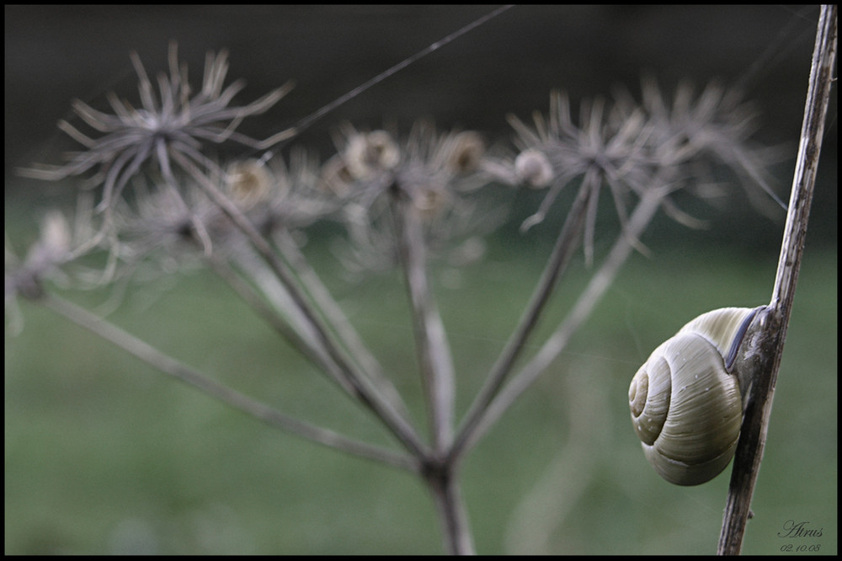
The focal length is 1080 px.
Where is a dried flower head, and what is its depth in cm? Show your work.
Pixel: (160, 126)
Edge pixels: (26, 174), (289, 83)
Span in pixels = sqrt((289 - 26)^2 + (174 - 83)^2) = 278 px
True span ≈ 3.6 cm
Depth = focal length * true span / span in pixels = 1080 * 3.6 / 278 = 14.0 cm
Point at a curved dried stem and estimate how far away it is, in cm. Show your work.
Pixel: (221, 389)
Edge pixels: (42, 301), (419, 470)
Span in pixels = sqrt((419 - 42)^2 + (470 - 301)^2) = 413 px
True span ≈ 6.6 cm
Depth = focal length * true span / span in pixels = 1080 * 6.6 / 413 = 17.3 cm
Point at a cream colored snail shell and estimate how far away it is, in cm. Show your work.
Pixel: (691, 398)
Edge pixels: (669, 481), (715, 311)
Span in pixels = sqrt((715 - 669)^2 + (481 - 311)^2) = 176 px
True span ≈ 1.8 cm
Depth = focal length * true span / span in pixels = 1080 * 1.8 / 176 = 11.0 cm
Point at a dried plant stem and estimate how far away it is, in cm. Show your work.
Pixel: (780, 287)
Edge pixels: (730, 552), (835, 5)
Span in pixels = sqrt((835 - 730)^2 + (552 - 5)^2) = 557 px
True span ≈ 5.6 cm
Depth = focal length * true span / span in pixels = 1080 * 5.6 / 557 = 10.9 cm
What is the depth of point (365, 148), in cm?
16.0
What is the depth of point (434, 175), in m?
0.168
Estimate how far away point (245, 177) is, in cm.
16.4
